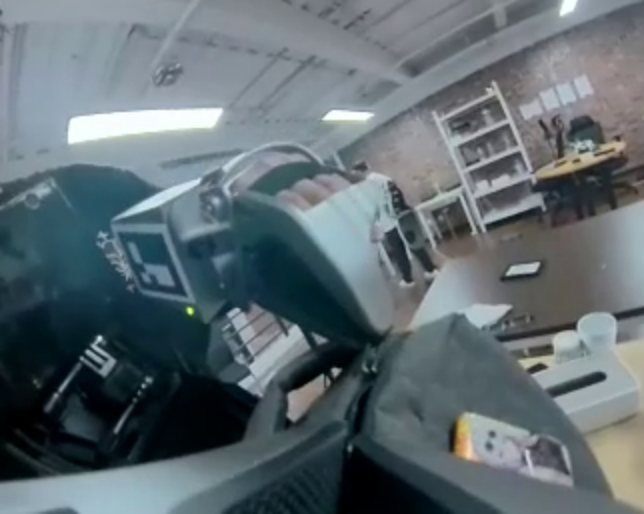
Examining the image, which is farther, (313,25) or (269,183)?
(313,25)

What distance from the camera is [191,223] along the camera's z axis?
0.542 ft

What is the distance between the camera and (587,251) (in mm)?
851

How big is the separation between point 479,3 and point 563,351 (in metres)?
4.170

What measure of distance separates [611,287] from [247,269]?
0.942 m

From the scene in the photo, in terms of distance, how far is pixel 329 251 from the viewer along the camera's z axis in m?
0.135

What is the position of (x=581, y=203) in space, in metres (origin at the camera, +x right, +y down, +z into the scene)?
(2.863, -0.642, 2.654)

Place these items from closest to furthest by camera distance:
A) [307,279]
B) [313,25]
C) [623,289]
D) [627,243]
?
[307,279] < [623,289] < [627,243] < [313,25]

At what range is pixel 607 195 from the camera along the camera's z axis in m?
2.485

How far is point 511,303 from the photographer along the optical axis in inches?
32.17

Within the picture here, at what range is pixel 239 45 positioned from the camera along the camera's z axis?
228.0cm

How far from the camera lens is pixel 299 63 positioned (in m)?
2.916

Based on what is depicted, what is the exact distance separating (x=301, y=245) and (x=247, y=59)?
3075 millimetres

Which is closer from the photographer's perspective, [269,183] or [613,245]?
[269,183]

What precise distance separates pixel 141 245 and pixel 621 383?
2.130 feet

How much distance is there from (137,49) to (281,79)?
1660 millimetres

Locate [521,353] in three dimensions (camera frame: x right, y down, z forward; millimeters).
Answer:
(464, 224, 597)

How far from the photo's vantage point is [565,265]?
2.784ft

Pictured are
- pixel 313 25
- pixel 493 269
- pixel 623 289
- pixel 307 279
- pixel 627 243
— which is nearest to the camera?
pixel 307 279

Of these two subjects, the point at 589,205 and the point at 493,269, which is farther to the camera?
the point at 589,205

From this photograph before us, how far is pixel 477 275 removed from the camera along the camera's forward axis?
1136 mm

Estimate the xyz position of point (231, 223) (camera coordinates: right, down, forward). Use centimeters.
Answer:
(-5.2, -1.9, 16.8)
